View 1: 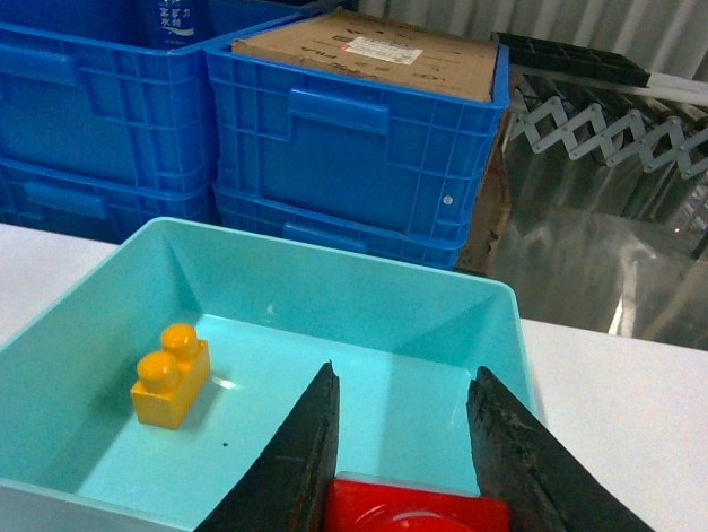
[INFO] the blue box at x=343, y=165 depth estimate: 50 cm.
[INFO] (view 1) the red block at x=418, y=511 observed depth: 7 cm.
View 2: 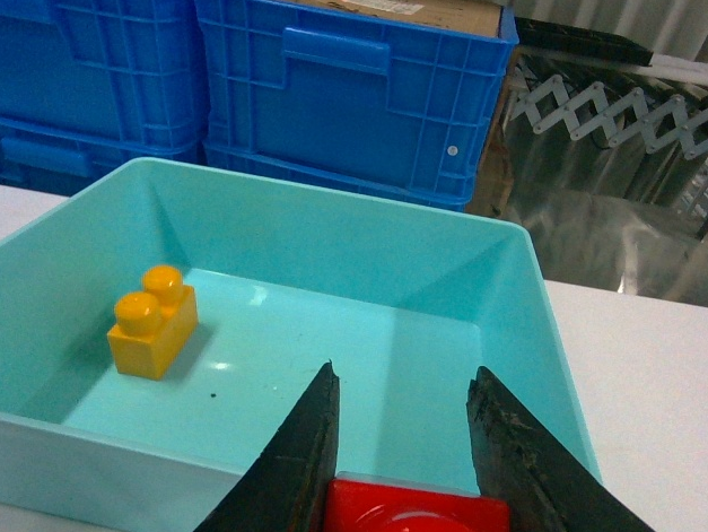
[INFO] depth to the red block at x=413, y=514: 7 cm.
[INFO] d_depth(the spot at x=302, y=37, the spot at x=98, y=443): 26 cm.
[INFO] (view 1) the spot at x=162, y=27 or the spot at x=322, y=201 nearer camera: The spot at x=322, y=201.
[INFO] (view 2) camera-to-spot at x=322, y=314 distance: 38 cm.
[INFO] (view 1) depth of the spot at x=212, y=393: 36 cm.
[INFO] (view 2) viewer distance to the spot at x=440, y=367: 35 cm.
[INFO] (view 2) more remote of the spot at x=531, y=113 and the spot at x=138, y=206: The spot at x=531, y=113.
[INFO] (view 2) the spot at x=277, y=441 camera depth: 7 cm.
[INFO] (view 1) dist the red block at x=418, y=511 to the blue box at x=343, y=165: 45 cm.
